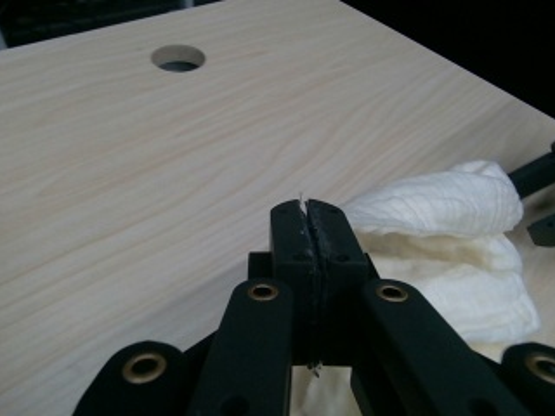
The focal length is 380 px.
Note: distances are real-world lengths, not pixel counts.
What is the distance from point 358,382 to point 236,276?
142 millimetres

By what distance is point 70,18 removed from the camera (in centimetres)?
163.3

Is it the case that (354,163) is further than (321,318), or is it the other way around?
(354,163)

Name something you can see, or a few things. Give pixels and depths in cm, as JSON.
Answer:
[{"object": "cloth", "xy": [450, 234], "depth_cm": 18.5}]

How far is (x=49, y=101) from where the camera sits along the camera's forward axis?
11.36 inches

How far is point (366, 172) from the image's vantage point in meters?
0.283

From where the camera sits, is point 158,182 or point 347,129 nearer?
point 158,182

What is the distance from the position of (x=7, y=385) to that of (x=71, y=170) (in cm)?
13.4

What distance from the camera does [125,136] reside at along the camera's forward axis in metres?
0.274

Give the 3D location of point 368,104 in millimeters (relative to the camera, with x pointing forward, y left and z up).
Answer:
(339, -81, 93)

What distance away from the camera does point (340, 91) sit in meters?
0.349

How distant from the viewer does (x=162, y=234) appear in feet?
0.738

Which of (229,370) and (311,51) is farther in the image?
(311,51)

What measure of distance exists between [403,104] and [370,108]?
0.035 m

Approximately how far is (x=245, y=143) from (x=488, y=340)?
0.653 feet

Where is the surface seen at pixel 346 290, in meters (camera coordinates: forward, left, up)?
(0.083, -0.015, -0.018)

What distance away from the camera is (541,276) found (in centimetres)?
24.1

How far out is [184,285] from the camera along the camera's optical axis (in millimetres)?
207
